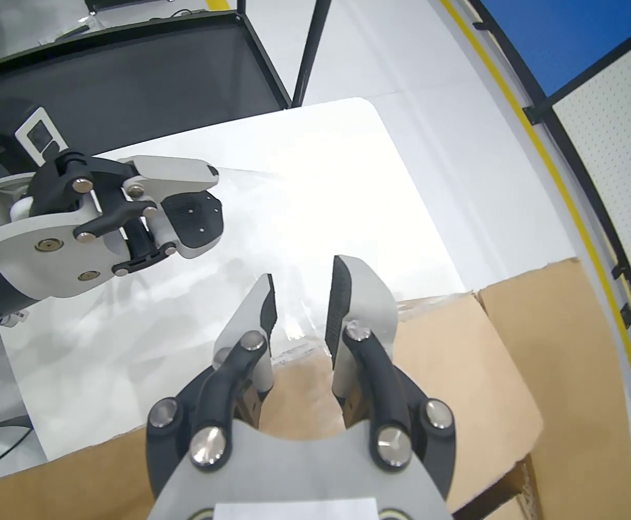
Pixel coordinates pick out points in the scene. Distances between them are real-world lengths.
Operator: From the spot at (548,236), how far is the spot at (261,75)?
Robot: 172.4 centimeters
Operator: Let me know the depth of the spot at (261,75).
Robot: 62.2 centimeters
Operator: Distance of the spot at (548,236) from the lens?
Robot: 140.0 centimeters
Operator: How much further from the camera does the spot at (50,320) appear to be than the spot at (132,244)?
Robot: 10.1 centimeters
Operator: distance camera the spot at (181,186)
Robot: 15.0 centimeters
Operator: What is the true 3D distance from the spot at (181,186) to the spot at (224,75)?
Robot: 61.8 centimeters
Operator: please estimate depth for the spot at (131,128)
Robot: 50.5 centimeters
